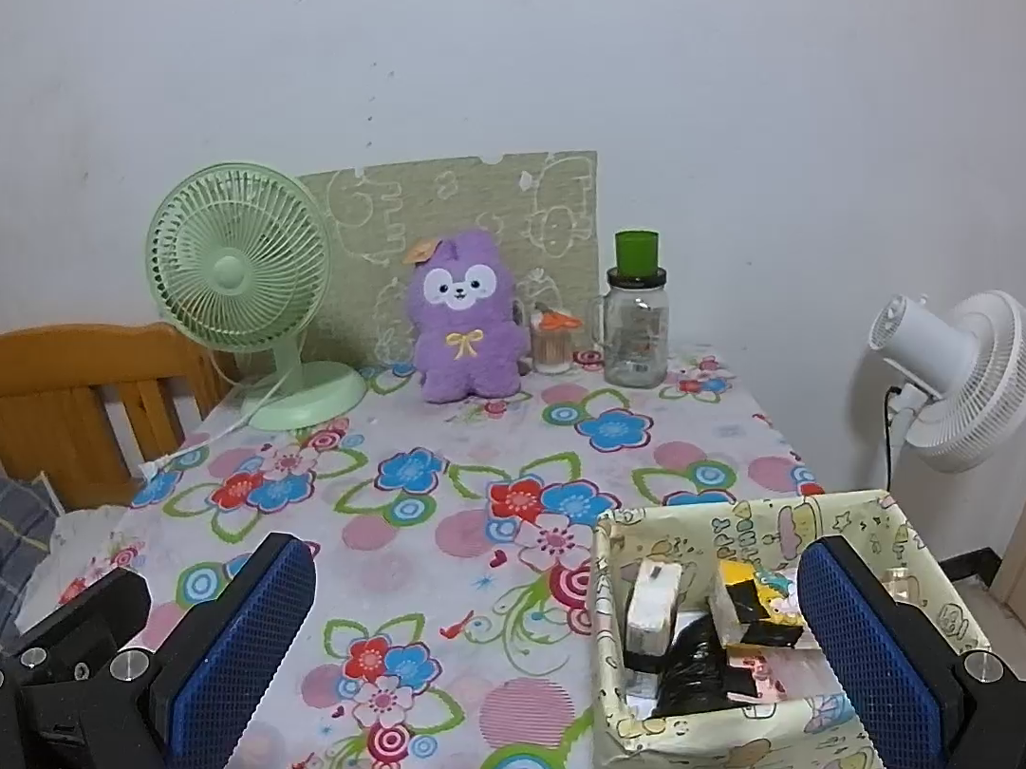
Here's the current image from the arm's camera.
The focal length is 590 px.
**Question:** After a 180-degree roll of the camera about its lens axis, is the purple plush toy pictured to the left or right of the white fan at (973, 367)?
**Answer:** right

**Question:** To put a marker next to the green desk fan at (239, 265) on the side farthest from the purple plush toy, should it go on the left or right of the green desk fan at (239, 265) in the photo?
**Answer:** left

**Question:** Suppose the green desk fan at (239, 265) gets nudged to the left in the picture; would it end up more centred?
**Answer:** no

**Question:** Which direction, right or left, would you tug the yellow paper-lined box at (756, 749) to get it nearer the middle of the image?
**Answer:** left

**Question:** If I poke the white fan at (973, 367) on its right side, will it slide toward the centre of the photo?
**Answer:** yes

